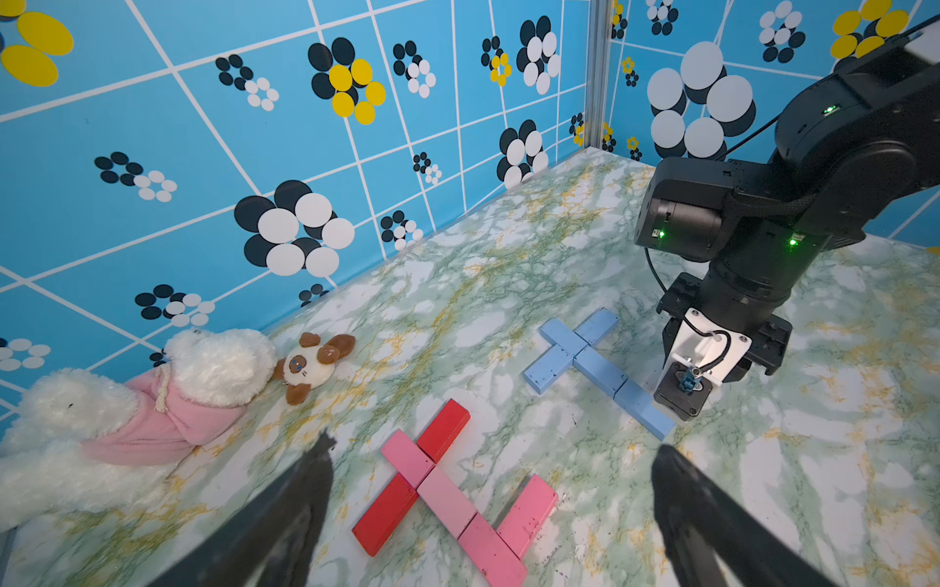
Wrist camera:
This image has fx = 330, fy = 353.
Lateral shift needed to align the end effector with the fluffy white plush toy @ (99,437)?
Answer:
Left 0.361 meters
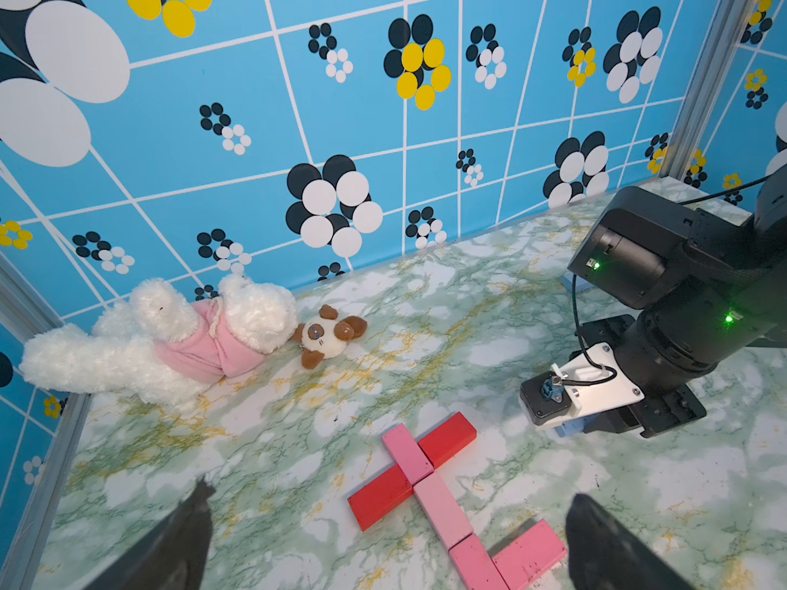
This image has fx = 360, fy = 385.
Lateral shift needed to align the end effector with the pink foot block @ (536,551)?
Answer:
Right 0.135 meters
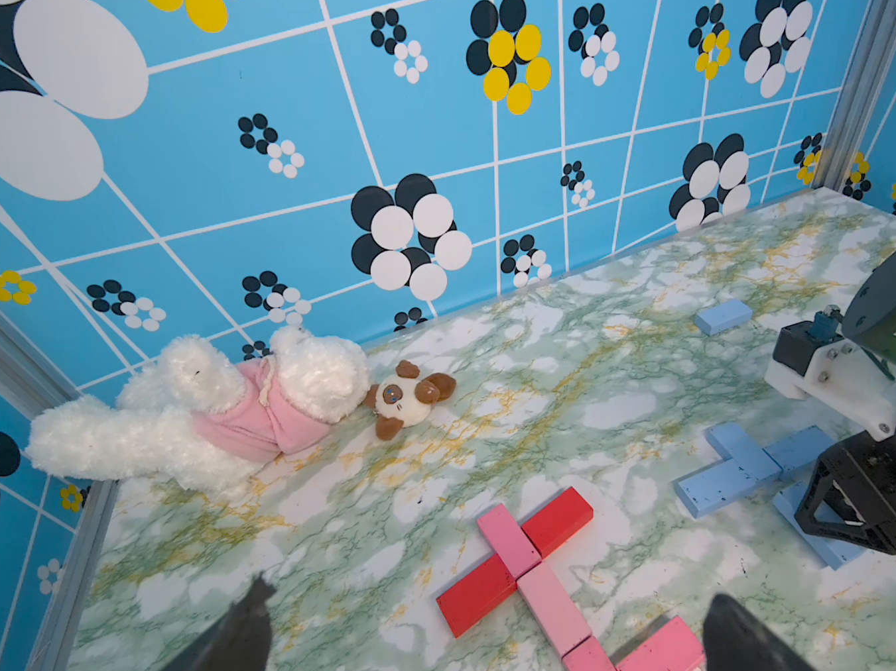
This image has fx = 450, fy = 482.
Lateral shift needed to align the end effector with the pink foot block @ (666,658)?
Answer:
Right 0.133 meters
